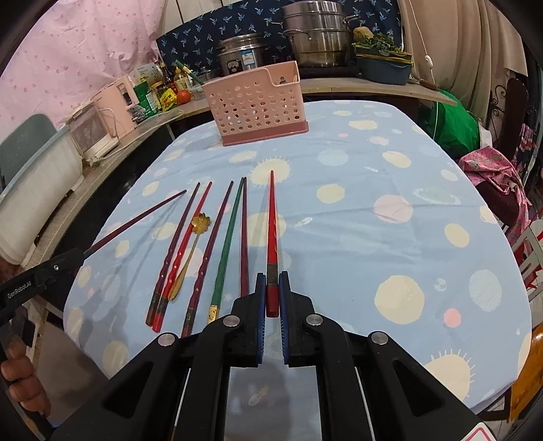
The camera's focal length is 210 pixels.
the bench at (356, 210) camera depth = 223 millimeters.
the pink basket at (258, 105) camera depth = 348 millimeters.
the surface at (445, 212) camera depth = 190 millimeters.
